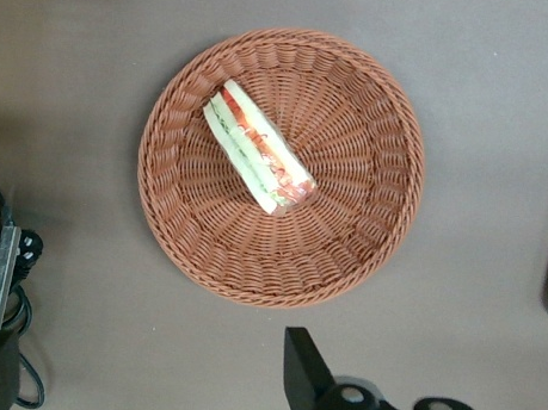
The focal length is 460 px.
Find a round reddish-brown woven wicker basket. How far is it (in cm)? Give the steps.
Location: (342, 113)
Opposite edges: (139, 168), (423, 168)
Span in the image = 423 − 139 = 284 px
True span ≈ 29.0 cm
Distance from the camera = focal length × true span / span in the image = 460 × 29.0 / 284 = 47.0 cm
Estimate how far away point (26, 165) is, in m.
0.53
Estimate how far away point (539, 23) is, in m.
0.51
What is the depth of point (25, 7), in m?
0.50
